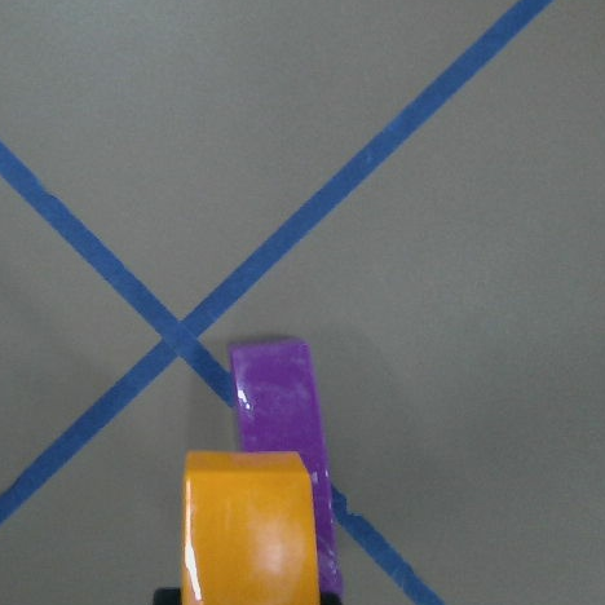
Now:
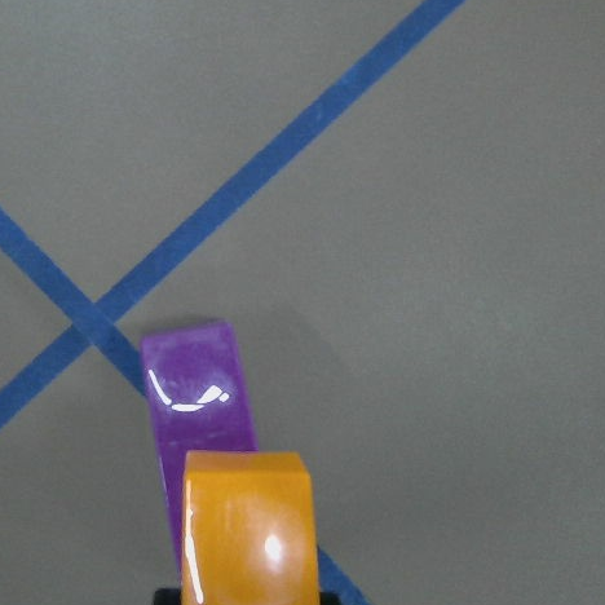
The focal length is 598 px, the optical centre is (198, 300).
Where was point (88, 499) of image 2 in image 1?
[177, 487]
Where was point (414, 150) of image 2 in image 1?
[451, 186]
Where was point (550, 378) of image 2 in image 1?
[575, 380]
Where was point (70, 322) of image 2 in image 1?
[160, 338]
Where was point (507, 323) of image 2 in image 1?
[536, 333]
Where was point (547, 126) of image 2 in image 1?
[568, 161]
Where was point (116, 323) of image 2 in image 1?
[199, 338]
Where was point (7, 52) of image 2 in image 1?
[106, 114]
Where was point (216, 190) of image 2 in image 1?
[282, 224]
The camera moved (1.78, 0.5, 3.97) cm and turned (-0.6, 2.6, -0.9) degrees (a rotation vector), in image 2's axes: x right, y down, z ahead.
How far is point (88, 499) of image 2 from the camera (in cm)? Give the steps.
In image 1: (177, 487)
Lens distortion: small
Without the rotation = (177, 487) rotated by (0.6, -2.6, 0.9) degrees = (147, 480)
Parallax in x = 147 − 88 = 59 px
Pixels from centre = 147 − 198 = -51 px
Depth = (focal length × move right − pixels from centre × move ahead) ÷ parallax = (598 × 1.78 − (-51) × 3.97) ÷ 59 = (1064.44 − (-202.47)) ÷ 59 = 1266.91 ÷ 59 = 21.5 cm
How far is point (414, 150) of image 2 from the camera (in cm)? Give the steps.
In image 1: (451, 186)
Lens distortion: small
Without the rotation = (451, 186) rotated by (0.6, -2.6, 0.9) degrees = (422, 185)
Parallax in y = 185 − 150 = 35 px
Pixels from centre = 185 − 300 = -115 px
Depth = (focal length × move down − pixels from centre × move ahead) ÷ parallax = (598 × 0.5 − (-115) × 3.97) ÷ 35 = (299 − (-456.55)) ÷ 35 = 755.55 ÷ 35 = 21.6 cm
